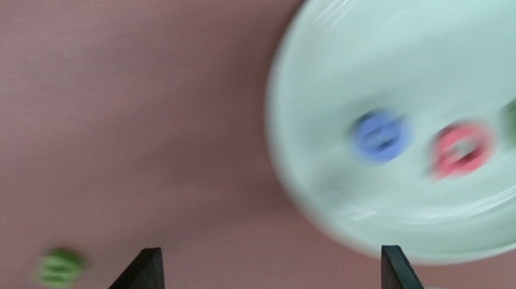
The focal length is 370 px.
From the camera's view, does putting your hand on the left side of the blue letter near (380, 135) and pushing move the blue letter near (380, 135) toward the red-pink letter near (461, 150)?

Yes.

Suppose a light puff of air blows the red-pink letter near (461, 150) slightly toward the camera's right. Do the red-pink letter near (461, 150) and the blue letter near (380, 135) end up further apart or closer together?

Further apart.

